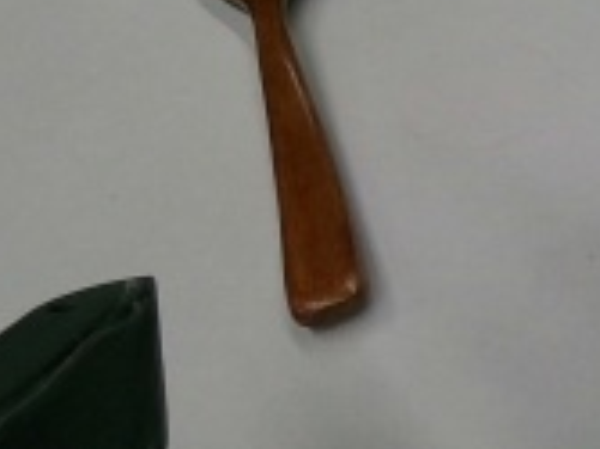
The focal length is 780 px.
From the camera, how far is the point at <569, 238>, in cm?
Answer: 15 centimetres
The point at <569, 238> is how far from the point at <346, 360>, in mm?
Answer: 49 millimetres
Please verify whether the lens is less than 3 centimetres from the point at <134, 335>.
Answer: No
